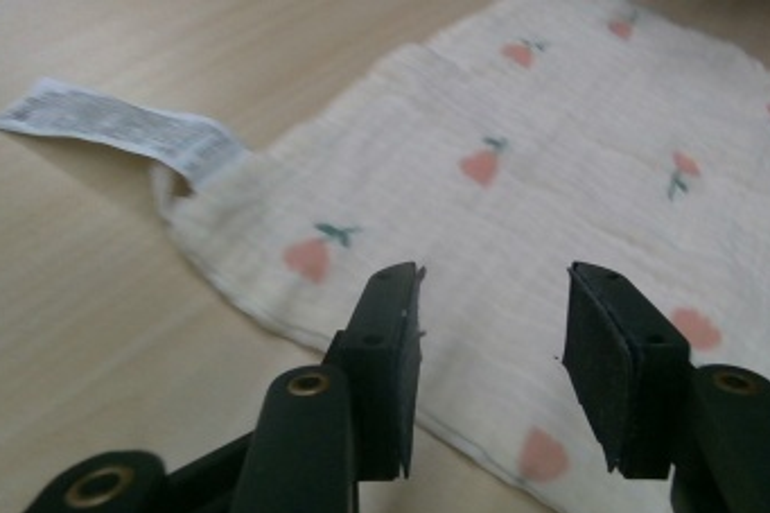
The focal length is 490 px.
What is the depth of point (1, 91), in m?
0.184
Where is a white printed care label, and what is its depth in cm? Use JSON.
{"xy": [186, 141], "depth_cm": 18.6}
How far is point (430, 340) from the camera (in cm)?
15.9
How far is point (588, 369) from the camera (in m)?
0.090
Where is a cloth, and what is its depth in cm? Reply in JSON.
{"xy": [565, 136], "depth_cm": 22.0}
